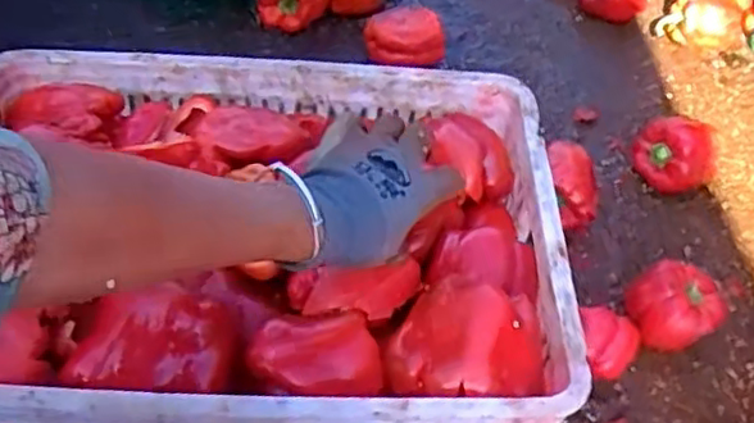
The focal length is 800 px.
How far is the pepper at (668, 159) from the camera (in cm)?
106.4
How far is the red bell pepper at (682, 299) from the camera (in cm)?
90.1
